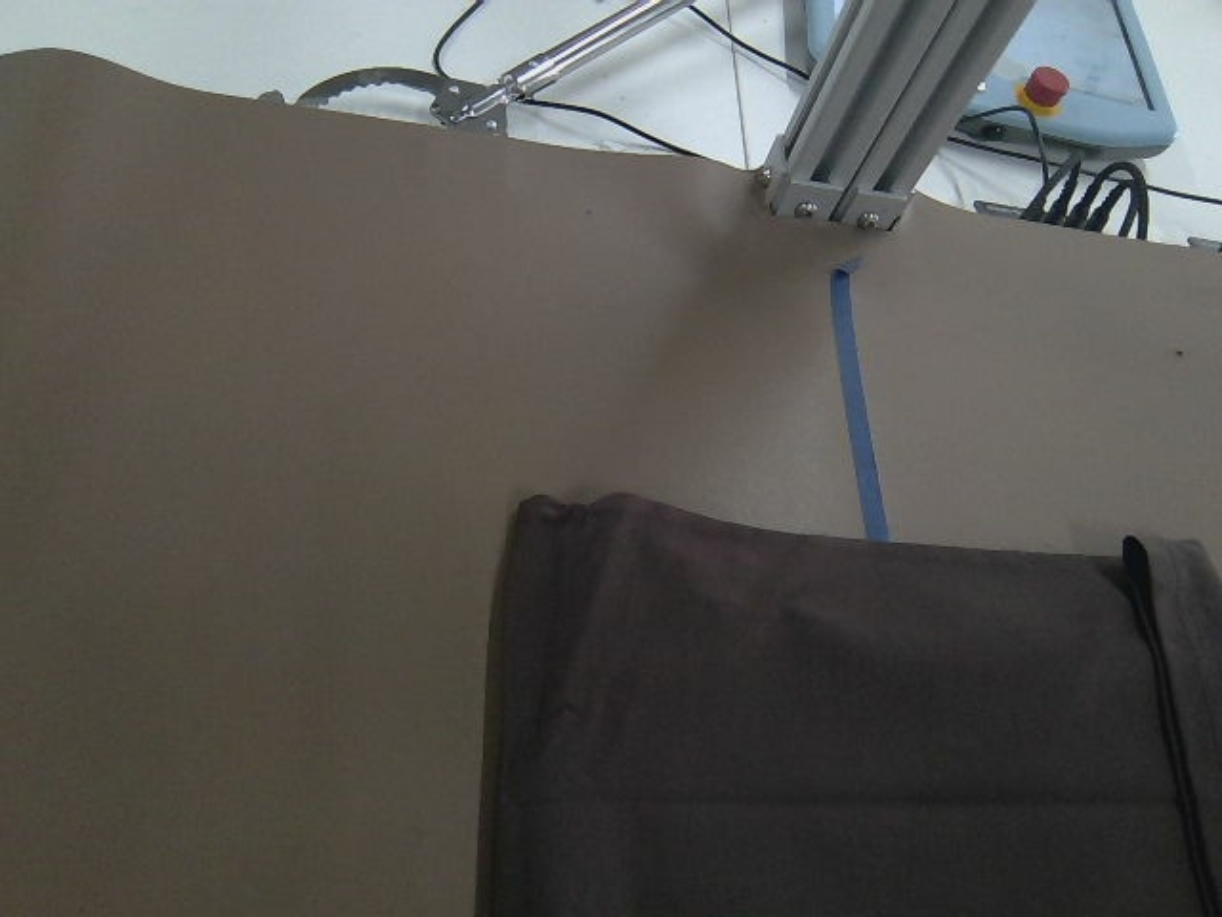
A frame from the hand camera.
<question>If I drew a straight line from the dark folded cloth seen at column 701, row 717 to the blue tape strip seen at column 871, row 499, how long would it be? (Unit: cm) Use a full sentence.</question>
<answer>The distance separating the dark folded cloth seen at column 701, row 717 and the blue tape strip seen at column 871, row 499 is roughly 12 centimeters.</answer>
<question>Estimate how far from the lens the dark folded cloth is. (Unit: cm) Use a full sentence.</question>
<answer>The range from the camera to the dark folded cloth is 31 centimeters.</answer>
